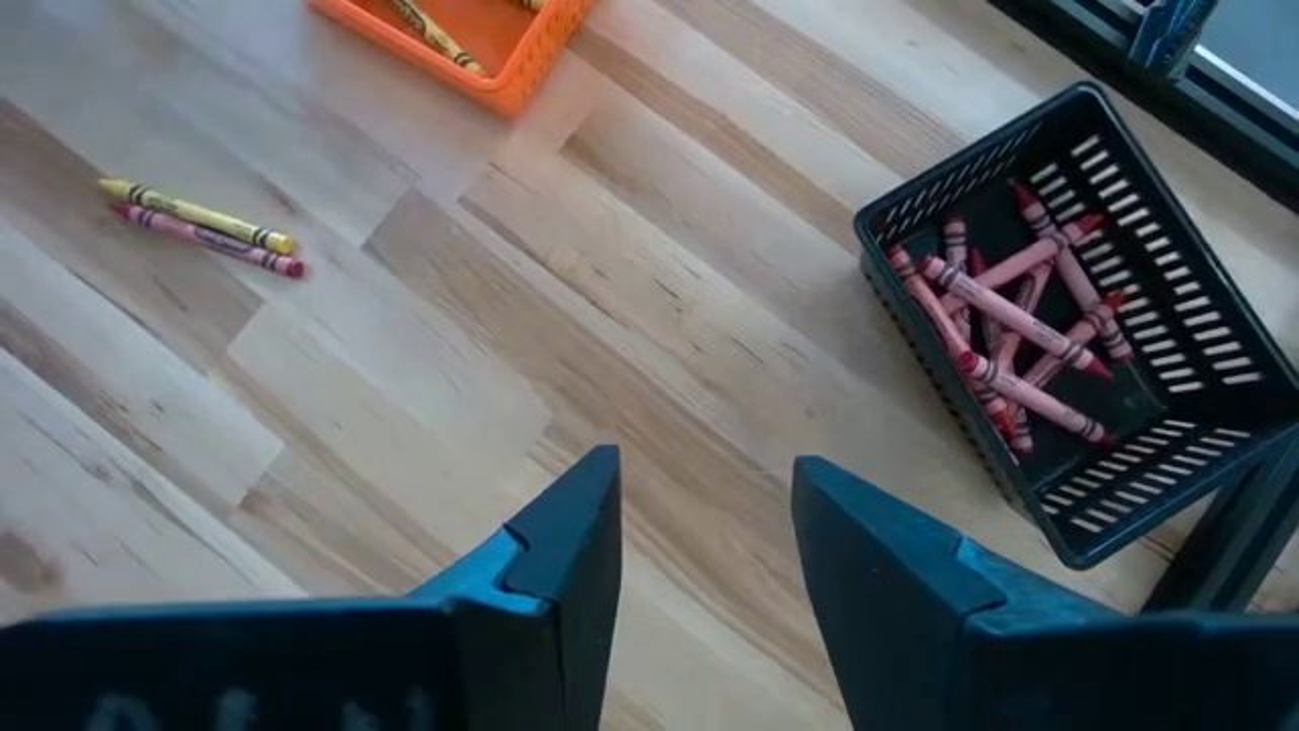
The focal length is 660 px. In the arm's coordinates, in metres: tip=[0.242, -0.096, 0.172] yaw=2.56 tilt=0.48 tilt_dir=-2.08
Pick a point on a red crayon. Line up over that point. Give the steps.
Red crayon: at (1040, 334)
Going straight down, the gripper lands at: (700, 458)
Error right in the picture ≈ 0.141 m
Error up in the picture ≈ 0.052 m
Picture right, in the arm's axes = (cos(yaw), sin(yaw)) = (cos(2.56), sin(2.56)) = (-0.836, 0.549)
Picture up, in the arm's axes = (-sin(yaw), cos(yaw)) = (-0.549, -0.836)
Move = error right × picture right + error up × picture up = 0.141 × (-0.836, 0.549) + 0.052 × (-0.549, -0.836) = (-0.146, 0.034) m
Target = tip + move = (0.242, -0.096) + (-0.146, 0.034) = (0.096, -0.062) m
Distance to move = √((-0.146)² + 0.034²) = 0.150 m
Lined up to begin with (within 0.02 m)? 0.150 ≥ 0.02, so no
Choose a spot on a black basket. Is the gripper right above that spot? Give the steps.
Black basket: at (1198, 405)
Going straight down, the gripper lands at: (700, 458)
Error right in the picture ≈ 0.211 m
Error up in the picture ≈ 0.024 m
Picture right, in the arm's axes = (cos(yaw), sin(yaw)) = (cos(2.56), sin(2.56)) = (-0.836, 0.549)
Picture up, in the arm's axes = (-sin(yaw), cos(yaw)) = (-0.549, -0.836)
Move = error right × picture right + error up × picture up = 0.211 × (-0.836, 0.549) + 0.024 × (-0.549, -0.836) = (-0.190, 0.096) m
Target = tip + move = (0.242, -0.096) + (-0.190, 0.096) = (0.052, 0.000) m
Distance to move = √((-0.190)² + 0.096²) = 0.213 m
Lined up (within 0.02 m)? 0.213 ≥ 0.02, so no
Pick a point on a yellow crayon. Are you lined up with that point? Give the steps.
Yellow crayon: at (132, 193)
Going straight down, the gripper lands at: (700, 458)
Error right in the picture ≈ -0.258 m
Error up in the picture ≈ 0.118 m
Picture right, in the arm's axes = (cos(yaw), sin(yaw)) = (cos(2.56), sin(2.56)) = (-0.836, 0.549)
Picture up, in the arm's axes = (-sin(yaw), cos(yaw)) = (-0.549, -0.836)
Move = error right × picture right + error up × picture up = -0.258 × (-0.836, 0.549) + 0.118 × (-0.549, -0.836) = (0.151, -0.240) m
Target = tip + move = (0.242, -0.096) + (0.151, -0.240) = (0.393, -0.336) m
Distance to move = √(0.151² + (-0.240)²) = 0.284 m
Lined up (within 0.02 m)? 0.284 ≥ 0.02, so no
